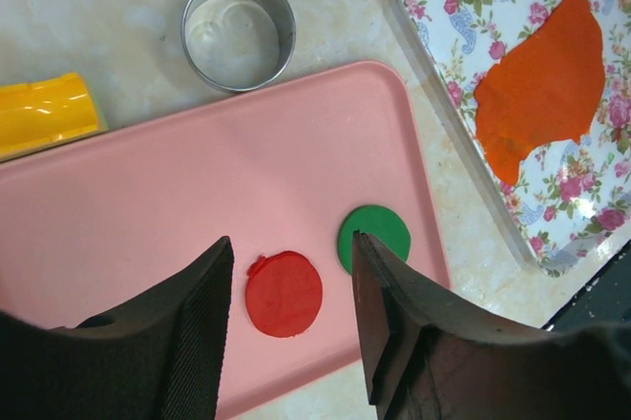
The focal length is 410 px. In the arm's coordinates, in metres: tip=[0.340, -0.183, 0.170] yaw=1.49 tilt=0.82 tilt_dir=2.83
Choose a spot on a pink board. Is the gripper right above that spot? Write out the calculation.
Pink board: at (90, 217)
Where the gripper would land: (246, 202)
Offset right in the picture ≈ -0.103 m
Offset up in the picture ≈ -0.008 m
Picture right, in the arm's axes = (cos(yaw), sin(yaw)) = (cos(1.49), sin(1.49)) = (0.081, 0.997)
Picture up, in the arm's axes = (-sin(yaw), cos(yaw)) = (-0.997, 0.081)
Move = offset right × picture right + offset up × picture up = -0.103 × (0.081, 0.997) + (-0.008) × (-0.997, 0.081) = (0.000, -0.103) m
Goal = tip + move = (0.340, -0.183) + (0.000, -0.103) = (0.340, -0.286) m
Length of the move = √(0.000² + (-0.103)²) = 0.103 m
Lined up (within 0.02 m)? 0.103 ≥ 0.02, so no
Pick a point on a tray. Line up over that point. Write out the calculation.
Tray: at (474, 5)
Where the gripper would land: (246, 202)
Offset right in the picture ≈ 0.180 m
Offset up in the picture ≈ 0.153 m
Picture right, in the arm's axes = (cos(yaw), sin(yaw)) = (cos(1.49), sin(1.49)) = (0.081, 0.997)
Picture up, in the arm's axes = (-sin(yaw), cos(yaw)) = (-0.997, 0.081)
Move = offset right × picture right + offset up × picture up = 0.180 × (0.081, 0.997) + 0.153 × (-0.997, 0.081) = (-0.138, 0.192) m
Goal = tip + move = (0.340, -0.183) + (-0.138, 0.192) = (0.202, 0.009) m
Length of the move = √((-0.138)² + 0.192²) = 0.236 m
Already lined up (within 0.02 m)? 0.236 ≥ 0.02, so no
